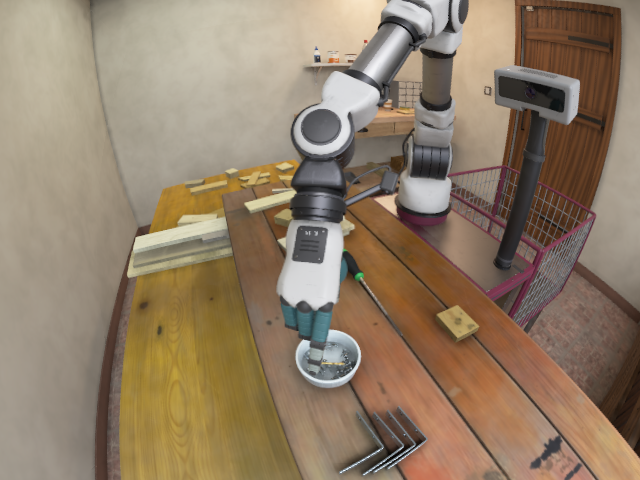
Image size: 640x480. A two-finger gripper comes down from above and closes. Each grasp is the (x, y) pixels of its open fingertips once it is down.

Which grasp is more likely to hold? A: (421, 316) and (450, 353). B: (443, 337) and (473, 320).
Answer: B

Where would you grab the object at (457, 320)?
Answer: [[439, 336], [473, 316]]

